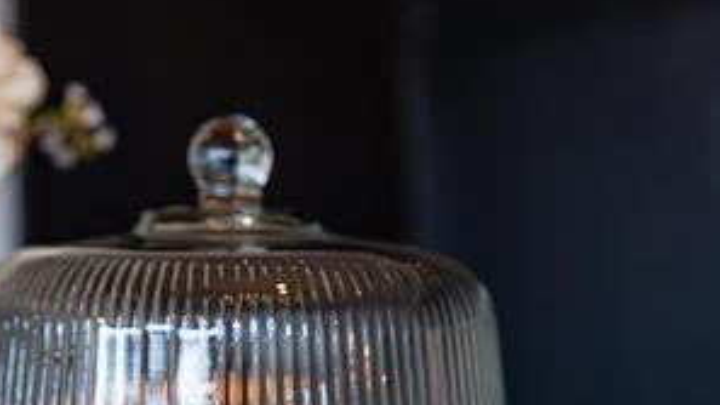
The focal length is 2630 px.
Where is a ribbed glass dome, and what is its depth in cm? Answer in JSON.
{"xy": [229, 355], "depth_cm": 123.0}
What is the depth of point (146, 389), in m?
1.238
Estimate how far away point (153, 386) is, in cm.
123.7
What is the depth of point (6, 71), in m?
1.531
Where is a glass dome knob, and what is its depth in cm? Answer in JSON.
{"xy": [231, 161], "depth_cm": 132.2}
